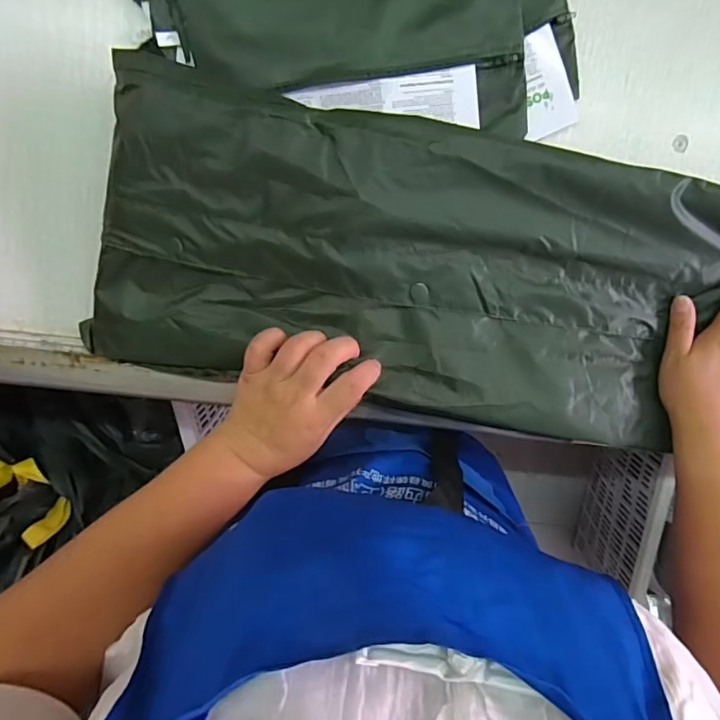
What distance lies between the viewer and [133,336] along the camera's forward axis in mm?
426

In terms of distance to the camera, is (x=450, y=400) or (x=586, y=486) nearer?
(x=450, y=400)

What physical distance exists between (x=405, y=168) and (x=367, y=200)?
0.04m

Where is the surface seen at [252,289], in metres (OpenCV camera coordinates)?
(-0.083, -0.059, 0.395)

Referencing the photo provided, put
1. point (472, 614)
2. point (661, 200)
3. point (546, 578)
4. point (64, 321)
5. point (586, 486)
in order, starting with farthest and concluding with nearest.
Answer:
point (586, 486) > point (64, 321) > point (661, 200) > point (546, 578) > point (472, 614)

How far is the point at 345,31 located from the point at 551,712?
443 mm

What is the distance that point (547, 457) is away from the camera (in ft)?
4.62

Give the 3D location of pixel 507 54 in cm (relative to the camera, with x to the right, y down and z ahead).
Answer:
(12.3, -25.4, 37.1)

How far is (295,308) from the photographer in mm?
396

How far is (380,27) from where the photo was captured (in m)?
0.37

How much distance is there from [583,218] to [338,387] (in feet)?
0.77

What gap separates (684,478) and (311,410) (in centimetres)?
31.3

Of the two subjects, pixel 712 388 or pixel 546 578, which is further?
pixel 712 388

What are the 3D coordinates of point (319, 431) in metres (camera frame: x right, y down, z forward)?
(-0.028, 0.051, 0.372)

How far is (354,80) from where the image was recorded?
1.258 feet

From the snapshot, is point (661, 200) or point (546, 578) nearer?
point (546, 578)

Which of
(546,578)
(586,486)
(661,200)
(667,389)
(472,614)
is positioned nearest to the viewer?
(472,614)

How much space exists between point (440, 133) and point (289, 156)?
0.11 metres

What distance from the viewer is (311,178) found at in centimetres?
34.4

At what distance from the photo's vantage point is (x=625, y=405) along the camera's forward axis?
16.08 inches

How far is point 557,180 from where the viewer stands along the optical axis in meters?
0.34

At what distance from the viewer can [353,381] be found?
1.169 ft

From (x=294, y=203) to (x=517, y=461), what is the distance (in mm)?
1261
